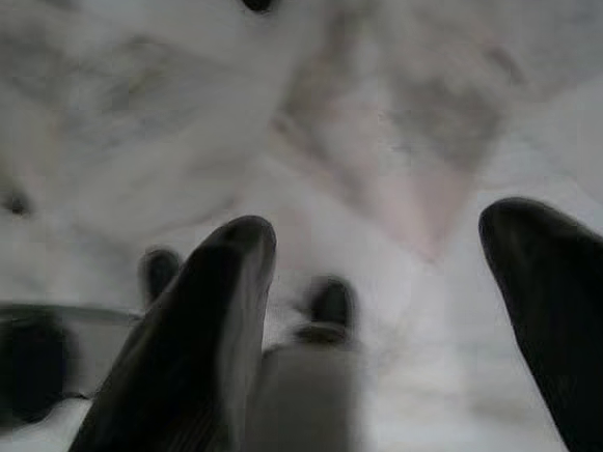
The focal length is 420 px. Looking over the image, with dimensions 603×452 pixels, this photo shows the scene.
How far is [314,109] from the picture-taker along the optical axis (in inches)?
23.94

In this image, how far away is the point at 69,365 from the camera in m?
0.339

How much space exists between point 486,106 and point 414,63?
0.385 feet

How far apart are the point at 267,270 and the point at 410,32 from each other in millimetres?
590

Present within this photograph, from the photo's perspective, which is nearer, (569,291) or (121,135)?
(569,291)

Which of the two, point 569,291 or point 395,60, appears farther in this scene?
point 395,60

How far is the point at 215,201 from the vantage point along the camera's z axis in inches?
24.94

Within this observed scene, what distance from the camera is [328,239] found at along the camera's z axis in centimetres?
61.2

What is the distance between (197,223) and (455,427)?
486mm

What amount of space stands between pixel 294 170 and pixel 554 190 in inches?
14.48

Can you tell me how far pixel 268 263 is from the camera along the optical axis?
0.311ft

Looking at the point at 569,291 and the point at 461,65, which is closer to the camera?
the point at 569,291

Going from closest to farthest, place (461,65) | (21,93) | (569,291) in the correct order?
(569,291), (461,65), (21,93)

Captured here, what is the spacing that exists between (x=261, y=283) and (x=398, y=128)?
21.66 inches

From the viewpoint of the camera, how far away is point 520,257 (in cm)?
8.1

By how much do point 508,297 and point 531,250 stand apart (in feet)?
0.051

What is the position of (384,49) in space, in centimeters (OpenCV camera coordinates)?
(11.9, -25.3, 59.1)

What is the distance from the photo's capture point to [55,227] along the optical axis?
0.701 meters

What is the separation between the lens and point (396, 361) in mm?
607

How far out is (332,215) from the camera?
61.0 centimetres

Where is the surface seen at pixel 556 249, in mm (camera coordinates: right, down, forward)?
(44, 4, 71)

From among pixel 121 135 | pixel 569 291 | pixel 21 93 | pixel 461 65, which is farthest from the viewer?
pixel 21 93

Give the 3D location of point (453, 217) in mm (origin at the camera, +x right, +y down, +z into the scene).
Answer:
(216, -12, 588)
